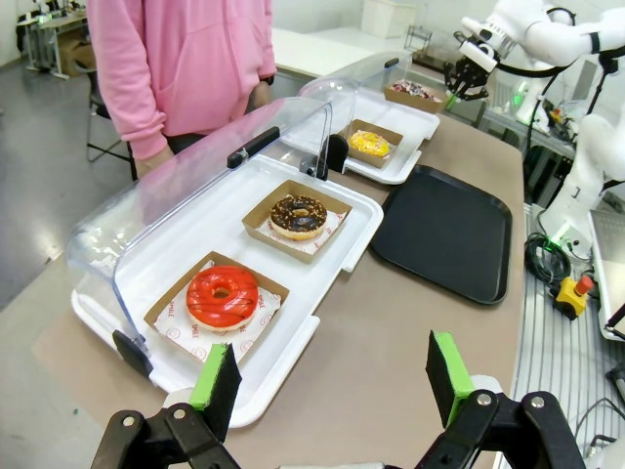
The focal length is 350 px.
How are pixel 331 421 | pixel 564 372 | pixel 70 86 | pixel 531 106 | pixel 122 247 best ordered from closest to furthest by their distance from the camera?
1. pixel 122 247
2. pixel 331 421
3. pixel 564 372
4. pixel 531 106
5. pixel 70 86

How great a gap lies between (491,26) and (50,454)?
5.944 feet

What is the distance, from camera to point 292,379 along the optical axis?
404 mm

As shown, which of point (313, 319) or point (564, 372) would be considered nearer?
point (313, 319)

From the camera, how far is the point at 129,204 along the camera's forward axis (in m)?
0.31

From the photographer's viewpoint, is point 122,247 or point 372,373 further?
point 372,373

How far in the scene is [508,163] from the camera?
2.959 feet

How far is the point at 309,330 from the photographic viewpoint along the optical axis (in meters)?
0.43

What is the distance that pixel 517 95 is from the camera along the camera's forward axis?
1.87 meters

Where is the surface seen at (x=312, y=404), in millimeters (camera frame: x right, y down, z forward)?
(-9, 176, 385)

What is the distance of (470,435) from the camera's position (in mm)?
80

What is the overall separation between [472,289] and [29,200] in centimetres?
247.6

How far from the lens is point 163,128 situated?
621mm

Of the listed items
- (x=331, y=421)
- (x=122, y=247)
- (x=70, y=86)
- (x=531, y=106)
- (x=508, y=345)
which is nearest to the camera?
(x=122, y=247)

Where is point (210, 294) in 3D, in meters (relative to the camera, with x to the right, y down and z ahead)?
(-0.135, 0.052, 0.421)

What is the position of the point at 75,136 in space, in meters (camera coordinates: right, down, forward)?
(-1.958, -0.936, 2.251)

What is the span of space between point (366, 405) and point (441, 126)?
885mm

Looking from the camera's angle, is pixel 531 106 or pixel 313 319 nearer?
pixel 313 319

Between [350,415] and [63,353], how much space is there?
0.38 metres

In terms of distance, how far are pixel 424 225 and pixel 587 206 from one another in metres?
0.56

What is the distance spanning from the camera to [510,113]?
1638mm

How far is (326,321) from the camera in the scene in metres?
0.47

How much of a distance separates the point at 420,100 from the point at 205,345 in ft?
2.12
